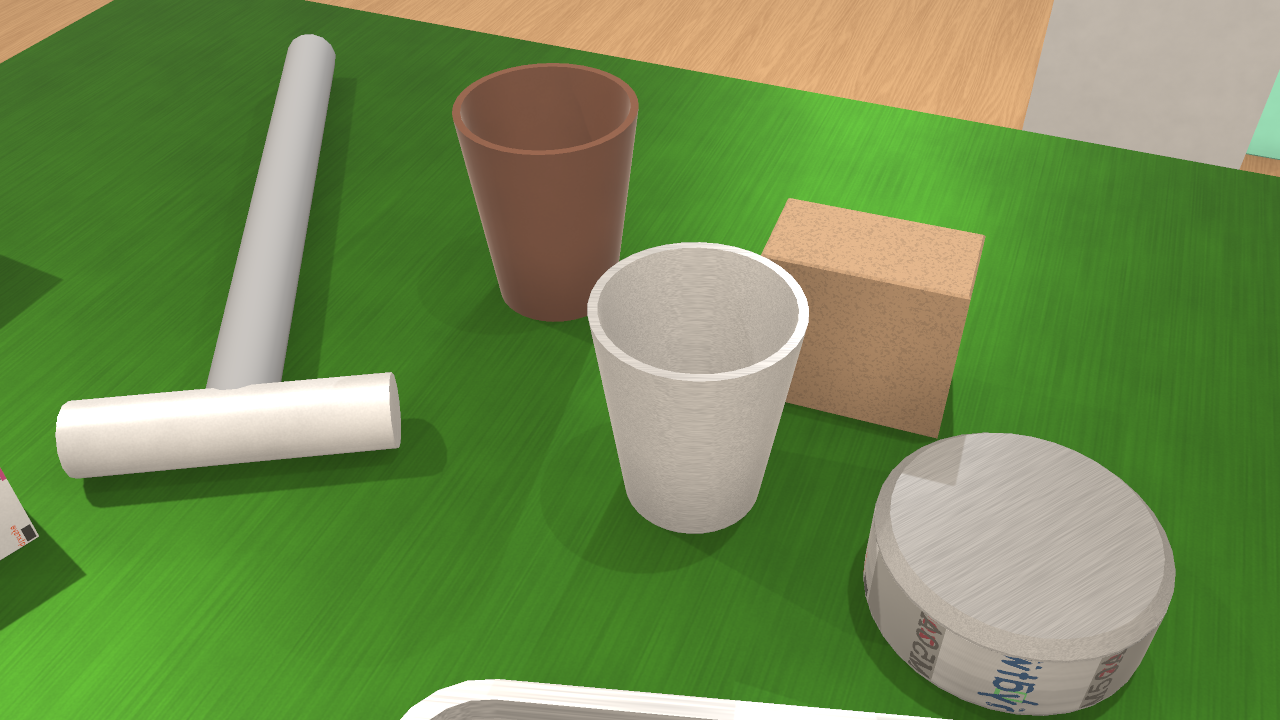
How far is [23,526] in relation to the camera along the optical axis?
1.190 ft

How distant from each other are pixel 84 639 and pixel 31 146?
32.1 cm

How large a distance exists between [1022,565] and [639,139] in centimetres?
31.6

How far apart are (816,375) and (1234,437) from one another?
0.151m

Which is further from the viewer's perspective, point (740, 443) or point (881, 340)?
point (881, 340)

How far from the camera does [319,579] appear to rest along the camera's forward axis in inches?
14.01

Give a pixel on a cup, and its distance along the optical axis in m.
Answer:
(549,193), 0.402 m

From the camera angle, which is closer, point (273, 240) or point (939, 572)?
point (939, 572)

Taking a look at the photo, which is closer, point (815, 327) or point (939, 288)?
point (939, 288)

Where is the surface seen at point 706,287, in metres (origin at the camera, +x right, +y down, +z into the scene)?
(0.022, -0.024, 0.365)

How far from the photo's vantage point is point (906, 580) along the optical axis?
31.4 cm

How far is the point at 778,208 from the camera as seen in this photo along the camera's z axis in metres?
0.511

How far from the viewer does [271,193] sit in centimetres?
47.8

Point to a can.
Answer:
[1016,572]

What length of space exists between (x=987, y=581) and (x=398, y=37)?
1.577 ft

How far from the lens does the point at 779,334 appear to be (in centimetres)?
35.2

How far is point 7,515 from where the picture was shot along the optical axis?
357mm

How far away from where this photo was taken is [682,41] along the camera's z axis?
2.215 m

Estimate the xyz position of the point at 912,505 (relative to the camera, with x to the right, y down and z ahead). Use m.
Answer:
(0.081, 0.043, 0.331)
